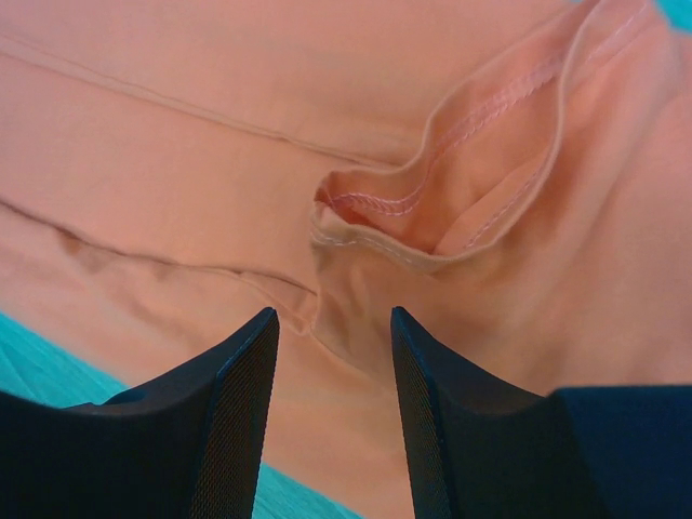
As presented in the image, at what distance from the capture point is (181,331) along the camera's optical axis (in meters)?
0.221

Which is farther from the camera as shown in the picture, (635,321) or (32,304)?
(32,304)

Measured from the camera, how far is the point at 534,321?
0.546 feet

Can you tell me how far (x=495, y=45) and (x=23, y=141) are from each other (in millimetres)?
267

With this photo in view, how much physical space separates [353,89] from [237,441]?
15.2 cm

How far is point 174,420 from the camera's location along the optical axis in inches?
2.48

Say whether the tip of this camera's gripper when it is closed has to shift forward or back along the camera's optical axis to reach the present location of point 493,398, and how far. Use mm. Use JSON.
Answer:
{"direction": "back", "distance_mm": 78}

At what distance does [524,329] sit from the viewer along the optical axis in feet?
0.551

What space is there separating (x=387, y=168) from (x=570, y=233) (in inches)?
3.02

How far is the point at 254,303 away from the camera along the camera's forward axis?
209mm

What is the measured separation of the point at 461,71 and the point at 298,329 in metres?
0.133

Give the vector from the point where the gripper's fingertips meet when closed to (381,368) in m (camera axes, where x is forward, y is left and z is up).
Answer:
(0.041, -0.020, -0.028)

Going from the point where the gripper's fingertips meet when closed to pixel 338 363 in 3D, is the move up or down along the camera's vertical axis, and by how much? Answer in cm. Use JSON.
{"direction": "down", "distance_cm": 2.8}

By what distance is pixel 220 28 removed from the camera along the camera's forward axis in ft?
0.651

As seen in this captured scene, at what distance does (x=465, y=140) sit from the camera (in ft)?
0.563

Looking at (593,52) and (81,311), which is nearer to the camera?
(593,52)

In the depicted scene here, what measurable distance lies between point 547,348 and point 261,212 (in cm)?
14.0

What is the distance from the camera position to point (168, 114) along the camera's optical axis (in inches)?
8.58

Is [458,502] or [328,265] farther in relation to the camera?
[328,265]

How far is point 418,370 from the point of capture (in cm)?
9.2

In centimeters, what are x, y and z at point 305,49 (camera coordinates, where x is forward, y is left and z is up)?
(19.2, 1.9, 9.6)

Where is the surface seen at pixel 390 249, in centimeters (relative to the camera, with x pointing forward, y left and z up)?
(16.8, -1.7, 0.5)

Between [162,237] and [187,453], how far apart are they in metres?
0.182

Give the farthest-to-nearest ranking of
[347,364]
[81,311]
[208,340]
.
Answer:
[81,311] > [208,340] > [347,364]

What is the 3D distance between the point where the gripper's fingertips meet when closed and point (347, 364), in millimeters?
56

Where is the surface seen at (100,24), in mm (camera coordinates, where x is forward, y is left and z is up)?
(218, 128, 123)

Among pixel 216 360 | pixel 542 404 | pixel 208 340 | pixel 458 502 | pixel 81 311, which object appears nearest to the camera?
pixel 542 404
